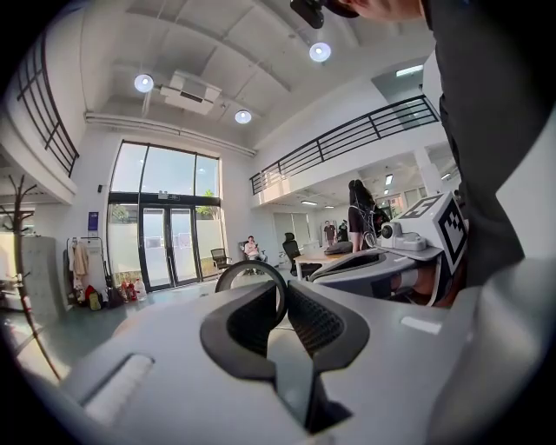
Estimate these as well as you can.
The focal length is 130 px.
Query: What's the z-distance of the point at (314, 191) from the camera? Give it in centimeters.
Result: 449.5 cm
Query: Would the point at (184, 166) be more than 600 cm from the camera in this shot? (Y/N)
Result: N
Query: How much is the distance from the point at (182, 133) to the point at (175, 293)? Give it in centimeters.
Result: 477.2 cm
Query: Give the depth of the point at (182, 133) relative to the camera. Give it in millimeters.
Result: 3222 mm
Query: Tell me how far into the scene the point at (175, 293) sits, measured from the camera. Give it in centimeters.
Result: 255.0 cm
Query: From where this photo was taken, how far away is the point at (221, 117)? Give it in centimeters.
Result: 401.4 cm
